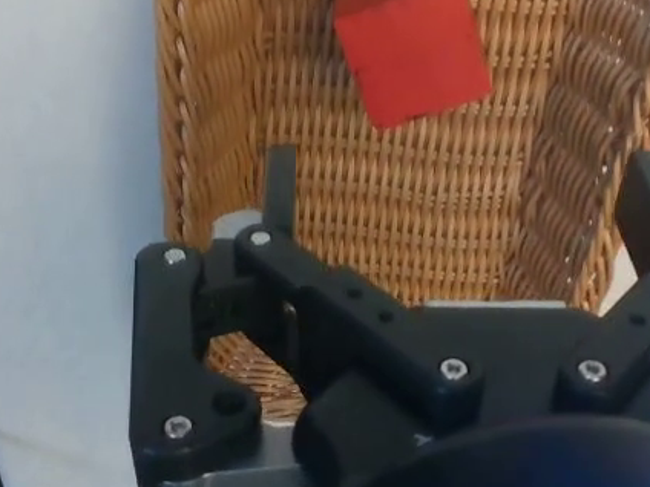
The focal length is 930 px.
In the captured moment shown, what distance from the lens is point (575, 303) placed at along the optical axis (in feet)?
1.379

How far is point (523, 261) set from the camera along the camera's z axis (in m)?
0.464

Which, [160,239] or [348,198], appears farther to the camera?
[160,239]

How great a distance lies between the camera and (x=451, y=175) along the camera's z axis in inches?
17.57

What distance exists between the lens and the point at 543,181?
0.437 metres

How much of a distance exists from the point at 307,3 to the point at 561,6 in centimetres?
10.6

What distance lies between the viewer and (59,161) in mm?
468

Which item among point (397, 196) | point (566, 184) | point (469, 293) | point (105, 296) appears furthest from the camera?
point (105, 296)

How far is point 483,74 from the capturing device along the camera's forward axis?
360mm

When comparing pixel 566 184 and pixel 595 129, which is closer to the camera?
pixel 595 129

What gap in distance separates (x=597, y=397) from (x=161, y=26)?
0.267 m

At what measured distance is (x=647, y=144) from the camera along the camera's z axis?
373 millimetres

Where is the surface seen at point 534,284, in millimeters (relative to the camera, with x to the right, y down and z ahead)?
(103, 20, 457)

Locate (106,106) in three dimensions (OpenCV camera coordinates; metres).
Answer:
(-0.103, -0.064, 0.449)

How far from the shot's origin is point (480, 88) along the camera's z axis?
0.363 meters

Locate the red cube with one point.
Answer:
[413, 29]

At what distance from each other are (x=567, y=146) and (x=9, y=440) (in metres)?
0.392

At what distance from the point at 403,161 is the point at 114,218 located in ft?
0.507
